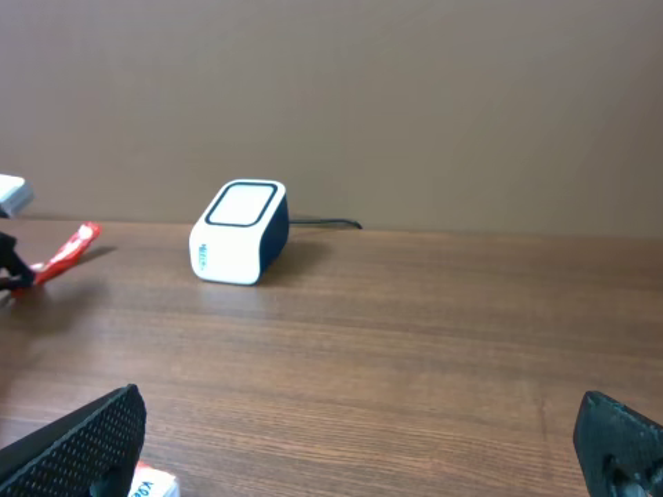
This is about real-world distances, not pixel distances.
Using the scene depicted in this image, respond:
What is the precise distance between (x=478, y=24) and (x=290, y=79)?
0.767 feet

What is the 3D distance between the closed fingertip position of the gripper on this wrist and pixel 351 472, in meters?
0.223

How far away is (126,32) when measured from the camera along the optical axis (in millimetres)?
593

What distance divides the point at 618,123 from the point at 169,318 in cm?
54.9

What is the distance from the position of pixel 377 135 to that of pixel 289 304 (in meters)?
0.250

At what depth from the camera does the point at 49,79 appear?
0.653 meters

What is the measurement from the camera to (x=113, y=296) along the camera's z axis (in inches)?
20.62

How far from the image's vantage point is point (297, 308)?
1.537 ft

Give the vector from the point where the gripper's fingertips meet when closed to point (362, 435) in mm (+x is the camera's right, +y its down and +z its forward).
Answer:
(16, 97, 219)

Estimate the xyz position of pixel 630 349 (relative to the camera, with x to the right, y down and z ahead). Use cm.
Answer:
(25.8, 8.8, 36.8)

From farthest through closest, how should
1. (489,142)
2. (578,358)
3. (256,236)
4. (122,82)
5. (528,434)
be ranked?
(122,82) → (489,142) → (256,236) → (578,358) → (528,434)

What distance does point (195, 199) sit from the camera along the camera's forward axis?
688 mm

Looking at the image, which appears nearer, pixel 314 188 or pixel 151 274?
pixel 151 274

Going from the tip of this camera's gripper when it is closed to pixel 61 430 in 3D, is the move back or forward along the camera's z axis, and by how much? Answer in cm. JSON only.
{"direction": "back", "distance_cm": 2.0}

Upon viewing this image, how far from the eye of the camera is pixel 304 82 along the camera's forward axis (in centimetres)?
56.9

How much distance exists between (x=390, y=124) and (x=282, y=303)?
0.264m

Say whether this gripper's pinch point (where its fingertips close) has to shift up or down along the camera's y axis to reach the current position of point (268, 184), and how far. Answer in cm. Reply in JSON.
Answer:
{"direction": "up", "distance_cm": 11.4}

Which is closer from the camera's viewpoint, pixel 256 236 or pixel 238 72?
pixel 256 236

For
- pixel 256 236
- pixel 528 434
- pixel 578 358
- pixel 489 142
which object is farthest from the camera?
pixel 489 142

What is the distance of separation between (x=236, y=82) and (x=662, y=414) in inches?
22.38

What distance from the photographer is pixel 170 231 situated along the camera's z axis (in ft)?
2.240

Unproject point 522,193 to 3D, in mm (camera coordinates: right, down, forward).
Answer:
(248, -71, 565)

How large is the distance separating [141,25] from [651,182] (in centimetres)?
66.9

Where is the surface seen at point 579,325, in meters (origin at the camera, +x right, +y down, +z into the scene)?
(0.232, 0.072, 0.403)

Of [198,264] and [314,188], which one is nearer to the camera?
[198,264]

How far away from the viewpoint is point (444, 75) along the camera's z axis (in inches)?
20.61

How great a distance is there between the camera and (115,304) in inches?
19.85
